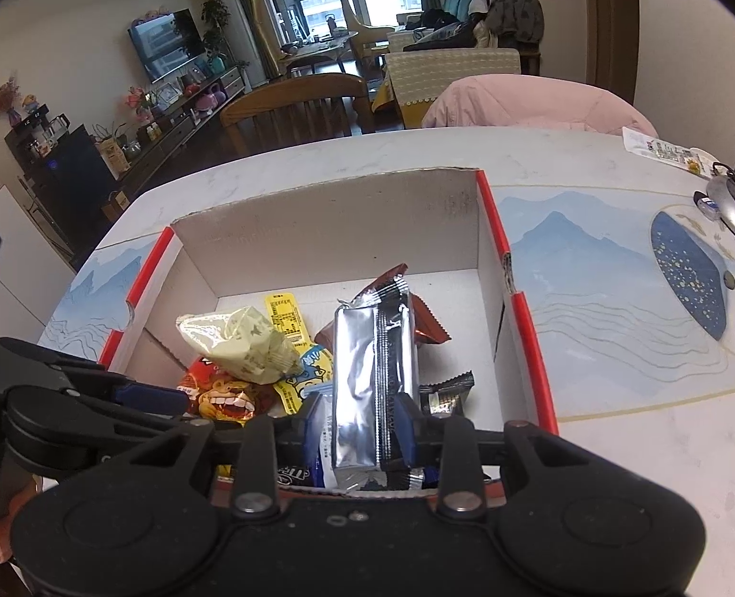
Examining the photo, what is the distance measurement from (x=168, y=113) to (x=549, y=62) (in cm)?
307.8

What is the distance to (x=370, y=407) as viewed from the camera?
0.182 m

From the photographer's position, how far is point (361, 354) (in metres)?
0.200

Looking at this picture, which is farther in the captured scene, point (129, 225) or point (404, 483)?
point (129, 225)

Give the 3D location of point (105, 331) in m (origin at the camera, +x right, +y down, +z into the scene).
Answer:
(-0.356, 0.040, 0.386)

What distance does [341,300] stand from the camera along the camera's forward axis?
330 millimetres

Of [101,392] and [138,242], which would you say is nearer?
[101,392]

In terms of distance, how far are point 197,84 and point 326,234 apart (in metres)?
4.008

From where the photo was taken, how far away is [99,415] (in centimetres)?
10.8

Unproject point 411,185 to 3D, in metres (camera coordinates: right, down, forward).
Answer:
(0.034, -0.087, 0.263)

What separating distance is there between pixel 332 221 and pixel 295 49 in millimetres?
3677

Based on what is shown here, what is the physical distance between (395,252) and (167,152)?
309.4 centimetres

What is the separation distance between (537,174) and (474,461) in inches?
17.32

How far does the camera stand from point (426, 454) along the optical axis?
93 mm

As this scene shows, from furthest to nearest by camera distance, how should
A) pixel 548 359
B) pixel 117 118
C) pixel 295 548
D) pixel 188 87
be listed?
pixel 188 87
pixel 117 118
pixel 548 359
pixel 295 548

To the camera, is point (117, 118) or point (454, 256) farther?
point (117, 118)

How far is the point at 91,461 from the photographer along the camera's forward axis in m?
0.087

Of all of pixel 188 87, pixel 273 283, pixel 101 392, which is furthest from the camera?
pixel 188 87

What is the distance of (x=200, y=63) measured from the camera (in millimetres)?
3193

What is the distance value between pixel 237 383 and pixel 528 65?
2.032 m

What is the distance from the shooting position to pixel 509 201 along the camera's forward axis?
38.1cm

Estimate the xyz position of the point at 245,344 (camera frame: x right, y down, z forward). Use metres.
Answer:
(-0.077, 0.029, 0.214)

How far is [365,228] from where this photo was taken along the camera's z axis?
297 mm
